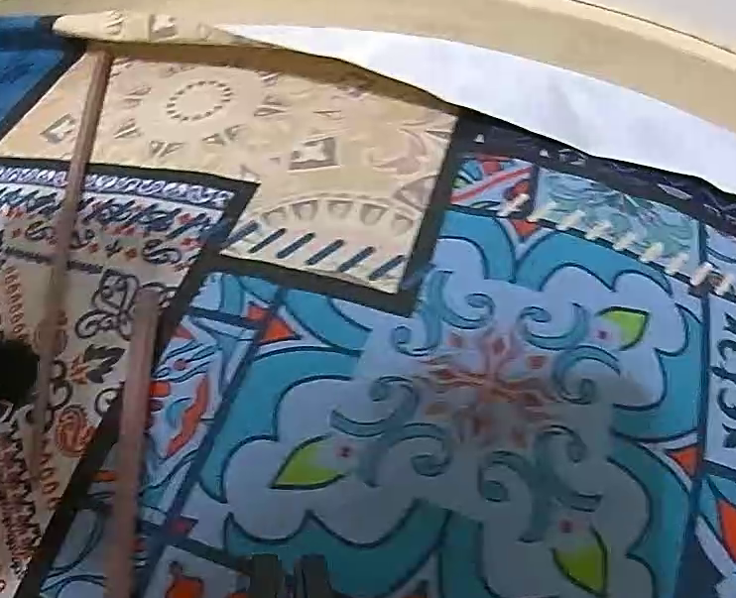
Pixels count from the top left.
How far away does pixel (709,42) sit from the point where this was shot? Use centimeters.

I'd estimate 21.7 cm.

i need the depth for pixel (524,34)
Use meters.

Roughly 0.237 m from the viewpoint.

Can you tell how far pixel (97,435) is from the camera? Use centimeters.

About 16.0 cm from the camera.

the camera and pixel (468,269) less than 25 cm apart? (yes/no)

Yes.

